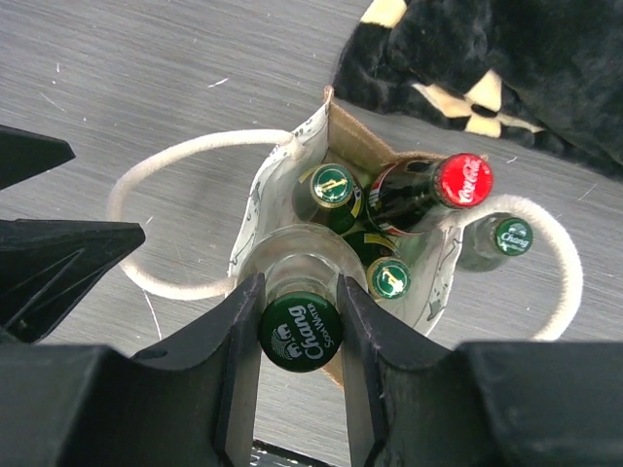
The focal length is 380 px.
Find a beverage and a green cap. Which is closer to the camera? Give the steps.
Beverage: at (327, 192), depth ≈ 24.4 cm
Green cap: at (302, 328), depth ≈ 12.1 cm
Comparison: 12.1 < 24.4
Closer to the camera: green cap
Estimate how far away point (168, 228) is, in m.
0.435
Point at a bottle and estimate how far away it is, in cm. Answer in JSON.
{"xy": [414, 194], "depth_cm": 23.4}
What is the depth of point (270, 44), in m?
0.430
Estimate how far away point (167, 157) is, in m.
0.247
